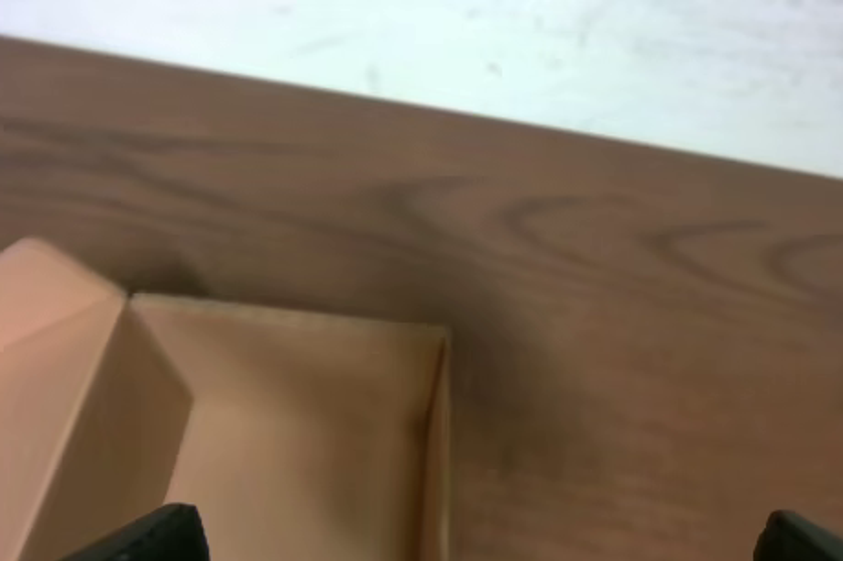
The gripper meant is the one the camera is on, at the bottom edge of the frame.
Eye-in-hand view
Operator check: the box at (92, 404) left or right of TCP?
Left.
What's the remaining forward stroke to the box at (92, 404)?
119 mm.
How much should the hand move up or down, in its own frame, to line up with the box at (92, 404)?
52 mm down.
